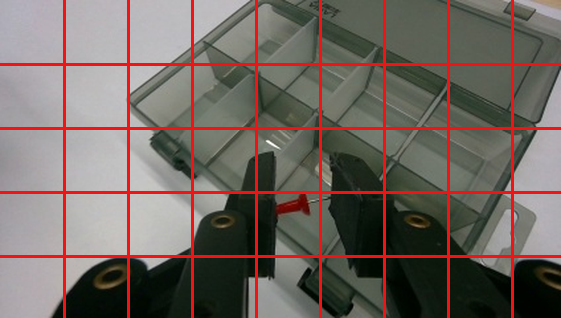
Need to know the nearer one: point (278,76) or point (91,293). Point (91,293) sits closer.
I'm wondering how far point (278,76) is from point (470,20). About 6.9 in apart.
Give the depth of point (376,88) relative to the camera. It's about 8.4 in away.
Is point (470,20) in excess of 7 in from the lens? Yes.
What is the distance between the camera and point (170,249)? Maybe 6.8 in.
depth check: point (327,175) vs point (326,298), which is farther My answer is point (327,175).
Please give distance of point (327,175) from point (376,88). Straight line: 3.1 in.
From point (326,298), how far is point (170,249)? It's about 3.8 in.
